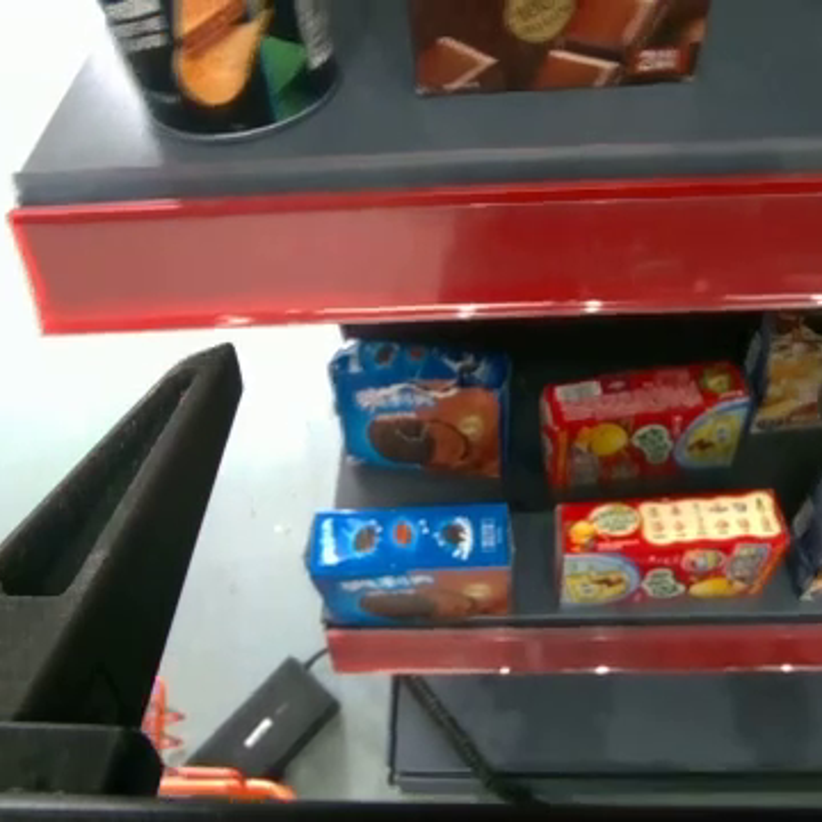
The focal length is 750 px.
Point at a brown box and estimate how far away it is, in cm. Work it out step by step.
Pixel: (494, 44)
Endpoints: (414, 46), (699, 46)
Apparent size = 699 − 414 = 285 px
Real size ≈ 8.6 cm
Distance = focal length × real size ÷ apparent size = 750 × 8.6 ÷ 285 = 22.6 cm
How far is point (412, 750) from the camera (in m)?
0.909
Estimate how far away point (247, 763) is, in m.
0.943
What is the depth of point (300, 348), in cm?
144.0
